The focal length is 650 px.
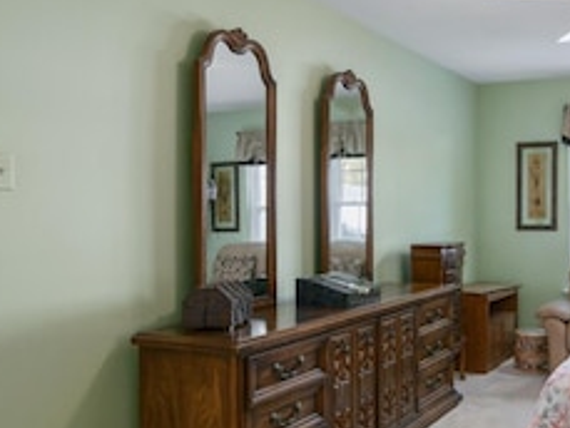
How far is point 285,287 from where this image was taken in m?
3.76

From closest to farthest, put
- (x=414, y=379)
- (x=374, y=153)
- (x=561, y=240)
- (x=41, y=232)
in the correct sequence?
1. (x=41, y=232)
2. (x=414, y=379)
3. (x=374, y=153)
4. (x=561, y=240)

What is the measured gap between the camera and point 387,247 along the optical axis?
15.2ft

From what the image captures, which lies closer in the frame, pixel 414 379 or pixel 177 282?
pixel 177 282

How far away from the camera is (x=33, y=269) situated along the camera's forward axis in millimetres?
2669

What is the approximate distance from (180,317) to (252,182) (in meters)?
0.73

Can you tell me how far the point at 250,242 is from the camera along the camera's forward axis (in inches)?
134

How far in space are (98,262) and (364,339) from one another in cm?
129

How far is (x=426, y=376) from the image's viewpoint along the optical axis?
396cm

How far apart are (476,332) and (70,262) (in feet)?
10.5

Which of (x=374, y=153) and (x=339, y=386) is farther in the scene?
(x=374, y=153)

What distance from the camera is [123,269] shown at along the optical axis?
9.69 ft

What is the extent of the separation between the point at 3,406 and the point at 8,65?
1160 mm

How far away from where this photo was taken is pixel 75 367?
279cm

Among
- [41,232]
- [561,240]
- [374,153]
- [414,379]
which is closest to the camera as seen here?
[41,232]

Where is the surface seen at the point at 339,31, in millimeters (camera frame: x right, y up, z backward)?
(382, 1142, -4167)

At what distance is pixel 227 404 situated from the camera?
2.64 meters

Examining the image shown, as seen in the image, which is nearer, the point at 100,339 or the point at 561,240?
the point at 100,339

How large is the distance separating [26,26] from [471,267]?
4270mm

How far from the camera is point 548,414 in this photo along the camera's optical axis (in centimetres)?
220

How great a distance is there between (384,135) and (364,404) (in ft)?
6.56

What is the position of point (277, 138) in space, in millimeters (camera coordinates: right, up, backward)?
(8, 406, -3682)

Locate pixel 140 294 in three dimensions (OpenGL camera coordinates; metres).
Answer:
(-0.54, -0.34, -3.02)
